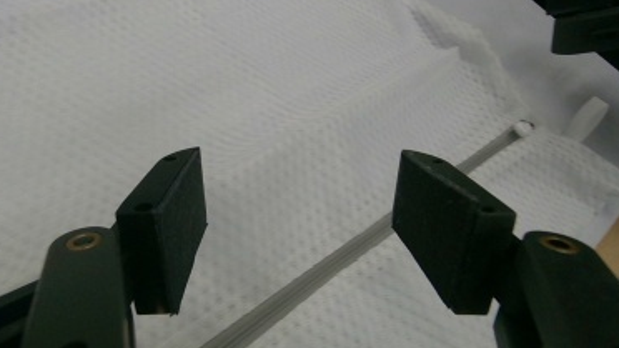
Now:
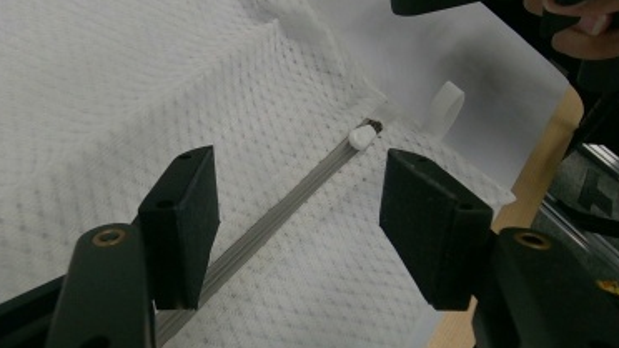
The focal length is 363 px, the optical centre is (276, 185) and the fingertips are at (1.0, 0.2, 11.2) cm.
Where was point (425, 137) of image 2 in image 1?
[568, 138]
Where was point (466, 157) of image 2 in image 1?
[603, 155]
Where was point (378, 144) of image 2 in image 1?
[532, 138]
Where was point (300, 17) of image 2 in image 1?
[475, 46]
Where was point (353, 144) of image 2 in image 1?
[518, 131]
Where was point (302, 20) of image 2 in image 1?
[476, 49]
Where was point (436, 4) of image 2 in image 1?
[591, 48]
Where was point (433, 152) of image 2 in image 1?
[574, 149]
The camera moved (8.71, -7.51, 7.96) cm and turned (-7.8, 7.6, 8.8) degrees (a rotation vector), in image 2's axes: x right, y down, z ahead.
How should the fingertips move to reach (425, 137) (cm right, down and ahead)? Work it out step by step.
Same point in image 1: (568, 138)
Lens distortion: small
With the camera's turn undone = (568, 138) rotated by (7.8, -7.6, -8.8) degrees = (491, 55)
Disparity in y = 55 − 137 = -82 px
Pixels from centre = 55 − 185 = -130 px
Depth = (focal length × move down − pixels from centre × move ahead) ÷ disparity = (363 × (-7.51) − (-130) × 7.96) ÷ (-82) = (-2726.13 − (-1034.8)) ÷ (-82) = -1691.33 ÷ (-82) = 20.6 cm
Right of the camera = (x − centre x) × depth ÷ focal length = (425 − 276) × 20.6 ÷ 363 = 8.5 cm
Down from the camera = (y − centre y) × depth ÷ focal length = (137 − 185) × 20.6 ÷ 363 = -2.7 cm
From the fingertips = (right, down, depth) − fingertips = (8.5, -2.7, 20.6) − (1.0, 0.2, 11.2) = (7.5, -2.9, 9.4) cm
Between the fingers? no
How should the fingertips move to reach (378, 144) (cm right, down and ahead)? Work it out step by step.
Same point in image 1: (532, 138)
Lens distortion: small
With the camera's turn undone = (532, 138) rotated by (7.8, -7.6, -8.8) degrees = (460, 59)
Disparity in y = 59 − 144 = -85 px
Pixels from centre = 59 − 185 = -126 px
Depth = (focal length × move down − pixels from centre × move ahead) ÷ disparity = (363 × (-7.51) − (-126) × 7.96) ÷ (-85) = (-2726.13 − (-1002.96)) ÷ (-85) = -1723.17 ÷ (-85) = 20.3 cm
Right of the camera = (x − centre x) × depth ÷ focal length = (378 − 276) × 20.3 ÷ 363 = 5.7 cm
Down from the camera = (y − centre y) × depth ÷ focal length = (144 − 185) × 20.3 ÷ 363 = -2.3 cm
From the fingertips = (right, down, depth) − fingertips = (5.7, -2.3, 20.3) − (1.0, 0.2, 11.2) = (4.7, -2.5, 9.1) cm
Between the fingers? no
